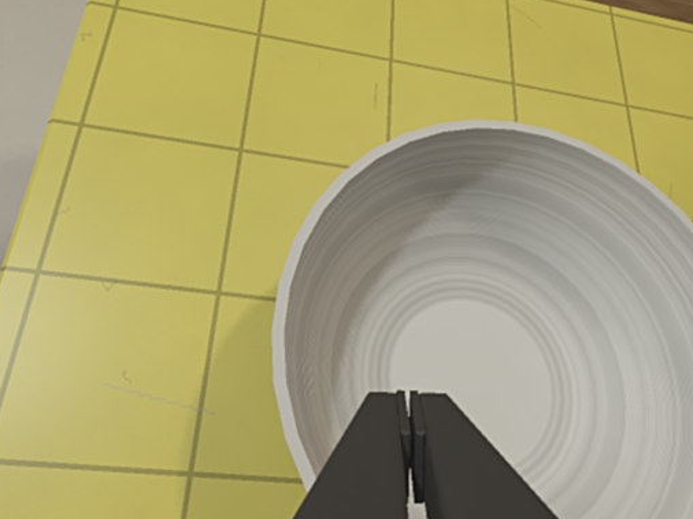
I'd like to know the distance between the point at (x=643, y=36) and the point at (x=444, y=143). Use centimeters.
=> About 17.9 cm
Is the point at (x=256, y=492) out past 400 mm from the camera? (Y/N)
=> N
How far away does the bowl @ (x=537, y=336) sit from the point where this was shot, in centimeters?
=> About 22.1 cm
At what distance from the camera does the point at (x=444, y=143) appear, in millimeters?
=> About 191 mm
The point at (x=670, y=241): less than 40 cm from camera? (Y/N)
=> Y
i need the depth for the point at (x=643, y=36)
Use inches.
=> About 11.9 in
